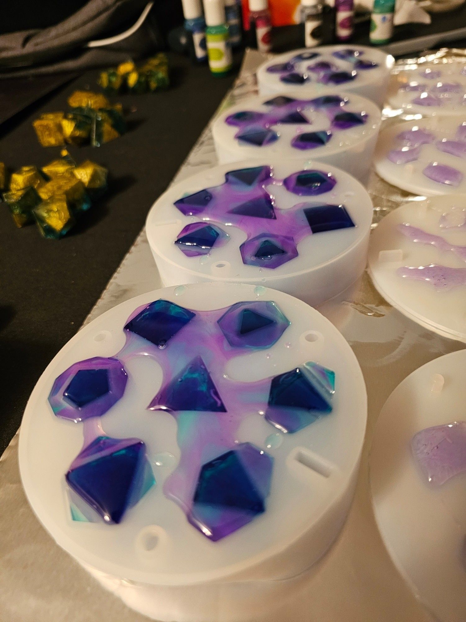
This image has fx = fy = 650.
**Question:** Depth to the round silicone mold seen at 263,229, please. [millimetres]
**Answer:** 275 mm

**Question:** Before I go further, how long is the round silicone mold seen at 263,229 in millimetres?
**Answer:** 94 mm

